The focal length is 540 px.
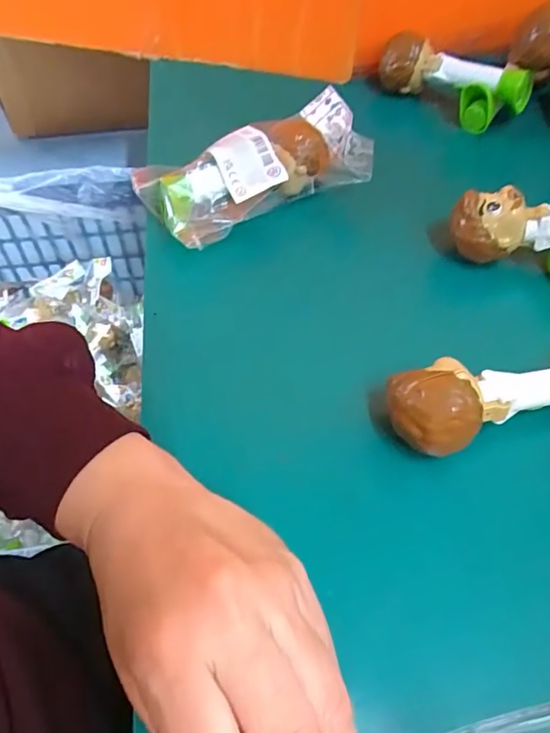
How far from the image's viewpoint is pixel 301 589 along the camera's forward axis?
7.51 inches

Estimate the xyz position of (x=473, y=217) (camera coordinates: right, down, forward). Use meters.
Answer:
(0.121, -0.091, 0.328)

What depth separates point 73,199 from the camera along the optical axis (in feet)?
2.916

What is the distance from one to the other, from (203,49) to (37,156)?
1.312 meters

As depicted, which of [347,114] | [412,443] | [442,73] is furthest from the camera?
[442,73]

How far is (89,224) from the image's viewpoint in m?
0.949

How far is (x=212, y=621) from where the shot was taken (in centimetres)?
15.9

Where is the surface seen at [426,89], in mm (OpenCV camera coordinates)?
(131, -240, 467)

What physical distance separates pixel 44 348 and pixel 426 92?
0.395 metres

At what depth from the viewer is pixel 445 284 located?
391 mm

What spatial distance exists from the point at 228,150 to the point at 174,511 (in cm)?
25.0

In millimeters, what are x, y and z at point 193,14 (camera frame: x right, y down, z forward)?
(-75, -323, 495)

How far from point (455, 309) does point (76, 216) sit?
2.362 feet

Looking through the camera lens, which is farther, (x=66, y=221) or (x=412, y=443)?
(x=66, y=221)

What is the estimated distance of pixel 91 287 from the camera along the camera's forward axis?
90.3cm

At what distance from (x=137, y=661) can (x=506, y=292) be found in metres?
0.323

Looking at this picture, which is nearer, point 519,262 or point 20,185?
point 519,262

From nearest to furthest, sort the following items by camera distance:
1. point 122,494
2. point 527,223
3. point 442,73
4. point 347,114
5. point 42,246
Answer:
point 122,494 → point 527,223 → point 347,114 → point 442,73 → point 42,246

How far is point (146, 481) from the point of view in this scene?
0.224 meters

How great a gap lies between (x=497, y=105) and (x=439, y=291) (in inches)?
6.71

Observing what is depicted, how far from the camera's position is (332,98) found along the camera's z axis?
39.8 cm

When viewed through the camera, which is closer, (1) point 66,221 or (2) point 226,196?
(2) point 226,196

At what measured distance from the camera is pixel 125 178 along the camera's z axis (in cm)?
87.7
